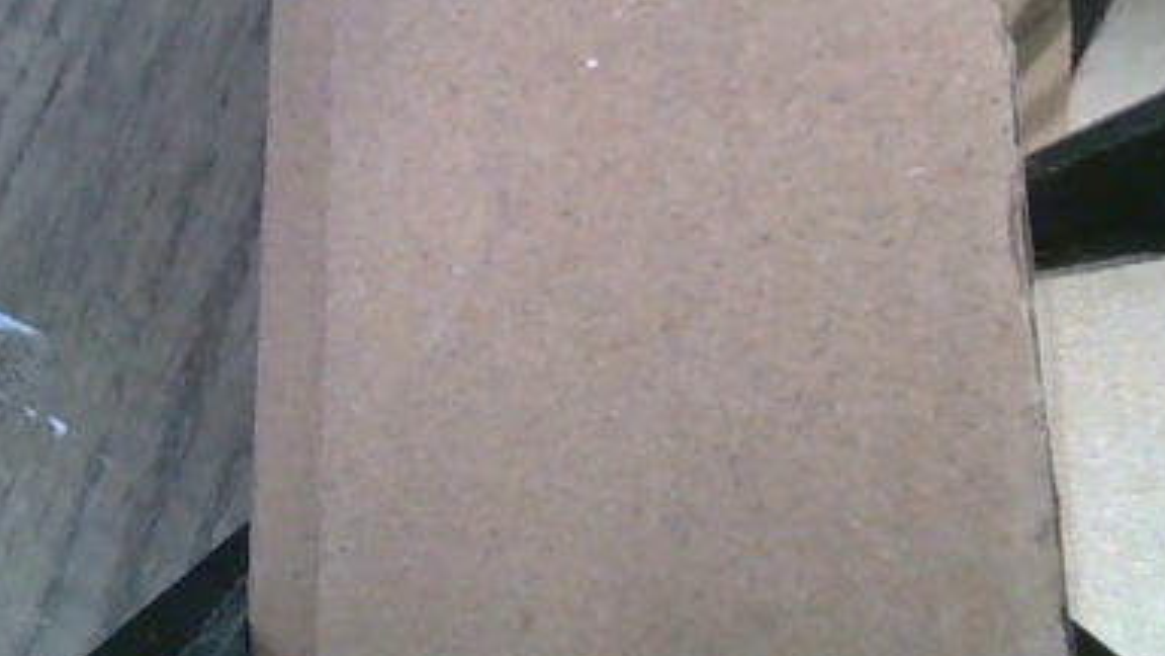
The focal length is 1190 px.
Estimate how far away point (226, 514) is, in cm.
17.7
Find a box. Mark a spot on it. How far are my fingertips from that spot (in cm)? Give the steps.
Where the fingertips would meet: at (593, 586), depth ≈ 9.5 cm
Box: at (656, 523), depth ≈ 6.3 cm
Forward = object depth − fingertip depth = 6.3 − 9.5 = -3.2 cm
Right of the fingertips ≈ 0.3 cm
Down from the fingertips ≈ -1.5 cm
Distance = √(forward² + right² + down²) = √((-3.2)² + 0.3² + (-1.5)²) = 3.5 cm
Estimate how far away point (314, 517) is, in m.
0.07
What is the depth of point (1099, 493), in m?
0.17
